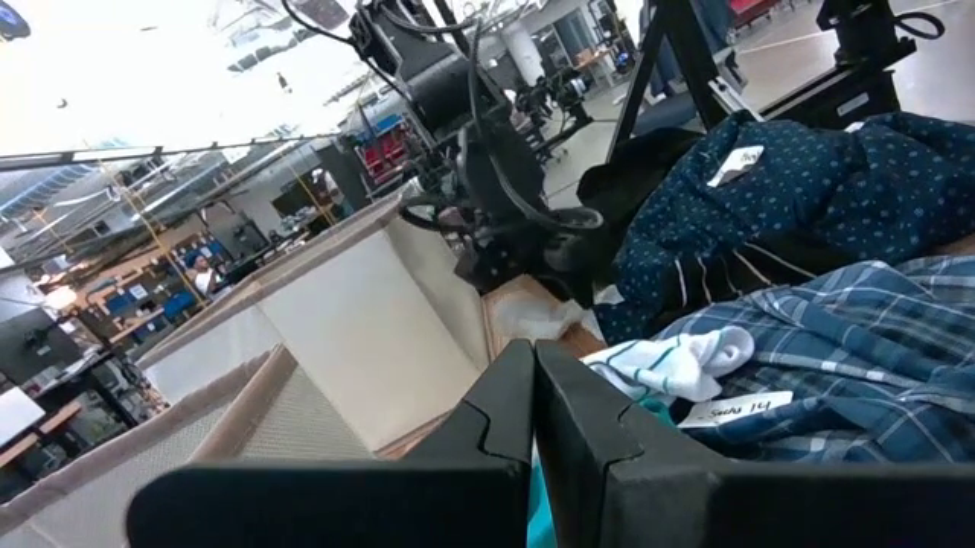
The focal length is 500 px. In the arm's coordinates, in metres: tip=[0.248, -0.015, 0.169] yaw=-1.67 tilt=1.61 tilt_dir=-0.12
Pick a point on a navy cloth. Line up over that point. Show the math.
Navy cloth: pixel (869, 187)
Spot straight below the gripper: below the image
Offset right in the image ≈ 0.224 m
Offset up in the image ≈ 0.251 m
Image right, in the arm's axes = (cos(yaw), sin(yaw)) = (cos(-1.67), sin(-1.67)) = (-0.099, -0.995)
Image up, in the arm's axes = (-sin(yaw), cos(yaw)) = (0.995, -0.099)
Move = offset right × image right + offset up × image up = 0.224 × (-0.099, -0.995) + 0.251 × (0.995, -0.099) = (0.228, -0.248) m
Goal = tip + move = (0.248, -0.015) + (0.228, -0.248) = (0.476, -0.263) m
Length of the move = √(0.228² + (-0.248)²) = 0.337 m
Lined up before moving (within 0.02 m)? 0.337 ≥ 0.02, so no
